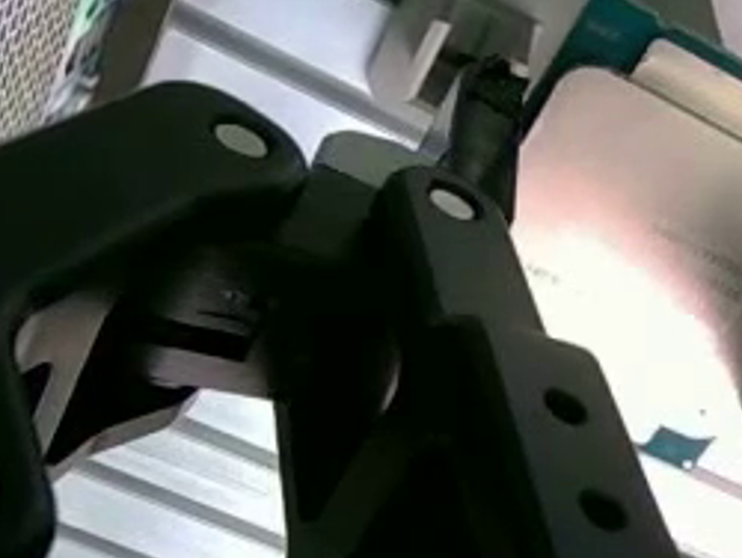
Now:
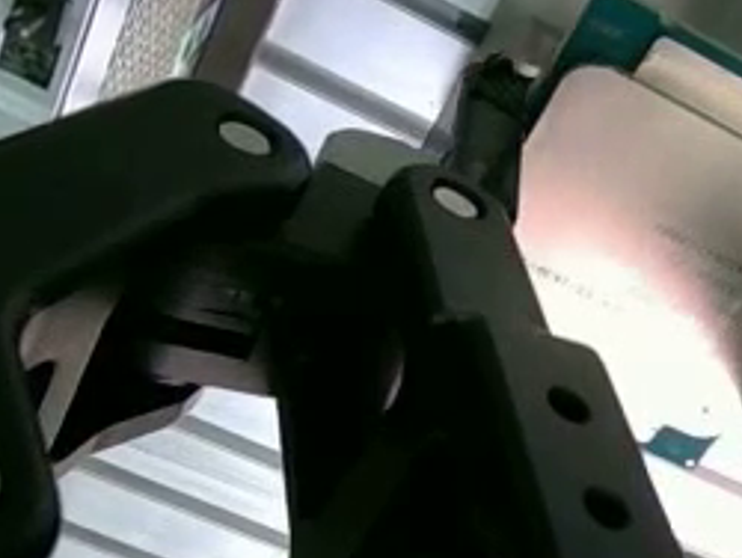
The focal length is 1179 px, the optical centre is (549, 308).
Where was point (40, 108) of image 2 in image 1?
out of view
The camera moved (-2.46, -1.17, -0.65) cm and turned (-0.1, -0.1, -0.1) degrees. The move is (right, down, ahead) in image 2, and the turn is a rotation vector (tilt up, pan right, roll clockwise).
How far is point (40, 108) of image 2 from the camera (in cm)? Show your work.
Same point in image 1: out of view, so can't triangulate
Depth ≈ 21.2 cm
